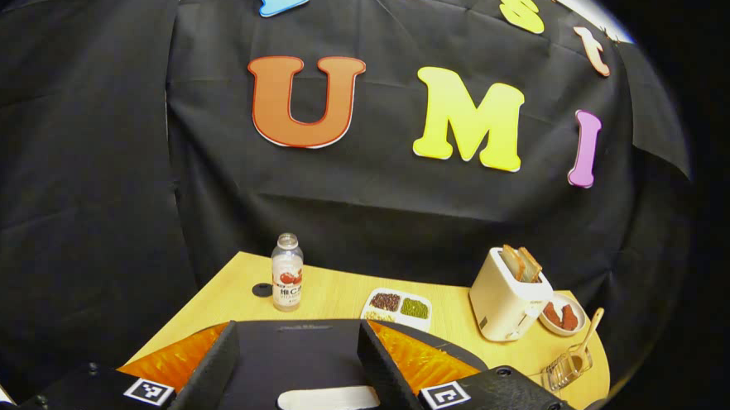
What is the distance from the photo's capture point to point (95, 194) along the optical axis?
39.8cm

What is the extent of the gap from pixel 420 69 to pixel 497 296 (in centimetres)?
65.2

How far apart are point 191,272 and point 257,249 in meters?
0.286

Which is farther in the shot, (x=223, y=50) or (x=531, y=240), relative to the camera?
(x=531, y=240)

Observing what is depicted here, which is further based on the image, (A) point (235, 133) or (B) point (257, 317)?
(A) point (235, 133)

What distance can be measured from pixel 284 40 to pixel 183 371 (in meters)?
0.796

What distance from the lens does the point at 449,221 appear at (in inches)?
29.09

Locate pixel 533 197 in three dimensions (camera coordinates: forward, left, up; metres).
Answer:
(0.715, -0.543, 0.032)

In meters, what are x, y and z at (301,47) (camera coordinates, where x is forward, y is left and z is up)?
(0.584, 0.144, 0.491)

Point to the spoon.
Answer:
(589, 325)

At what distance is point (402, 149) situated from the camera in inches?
27.00

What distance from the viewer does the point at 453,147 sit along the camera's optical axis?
2.255 feet

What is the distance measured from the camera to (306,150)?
67.3 cm

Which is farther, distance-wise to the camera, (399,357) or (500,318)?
(500,318)

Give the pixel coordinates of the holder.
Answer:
[565, 367]

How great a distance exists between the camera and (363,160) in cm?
69.0

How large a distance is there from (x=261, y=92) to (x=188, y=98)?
22.2 cm

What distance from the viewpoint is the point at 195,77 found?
1.821 feet

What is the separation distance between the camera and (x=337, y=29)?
0.572 m
